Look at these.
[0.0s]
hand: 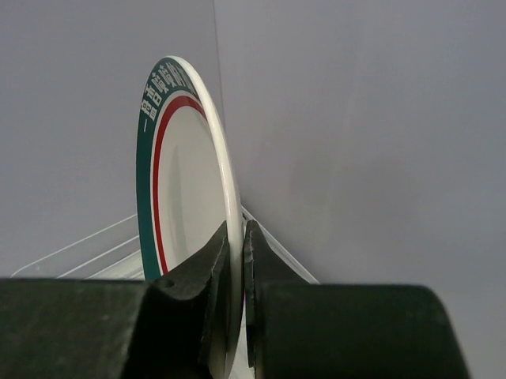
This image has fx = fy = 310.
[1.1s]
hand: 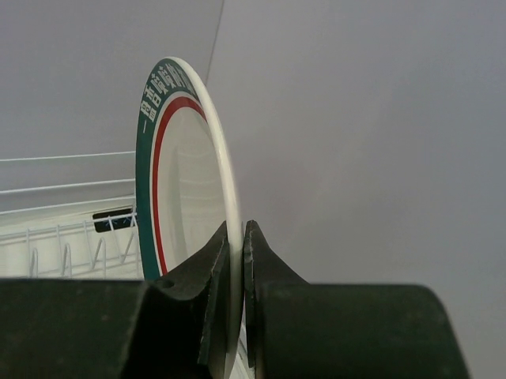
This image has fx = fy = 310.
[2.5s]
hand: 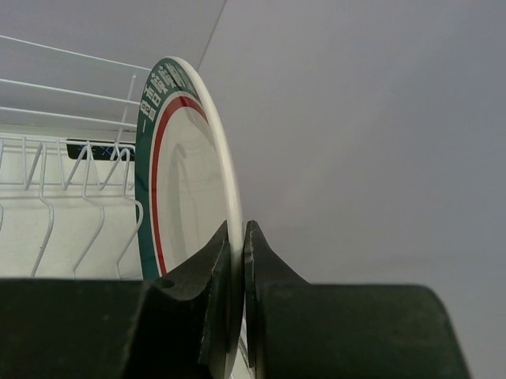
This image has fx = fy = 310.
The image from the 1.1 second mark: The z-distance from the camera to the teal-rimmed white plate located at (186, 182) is 21.5 cm.
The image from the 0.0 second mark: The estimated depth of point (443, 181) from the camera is 27.5 cm.
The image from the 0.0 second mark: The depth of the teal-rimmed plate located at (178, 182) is 22.5 cm.
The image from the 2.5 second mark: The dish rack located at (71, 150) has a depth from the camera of 35.5 cm.
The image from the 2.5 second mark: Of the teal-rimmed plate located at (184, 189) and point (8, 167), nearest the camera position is the teal-rimmed plate located at (184, 189).
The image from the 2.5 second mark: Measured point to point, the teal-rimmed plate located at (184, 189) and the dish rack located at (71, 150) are 21.9 cm apart.
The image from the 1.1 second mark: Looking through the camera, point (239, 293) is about 11.1 cm away.
